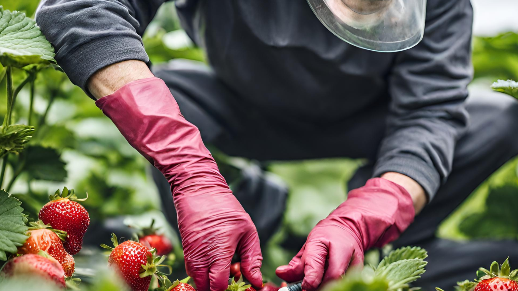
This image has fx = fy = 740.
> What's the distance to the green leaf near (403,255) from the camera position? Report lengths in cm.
approximately 74.8 cm
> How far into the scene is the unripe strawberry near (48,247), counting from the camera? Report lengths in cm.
approximately 65.6 cm
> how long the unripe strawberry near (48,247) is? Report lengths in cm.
approximately 5.0 cm
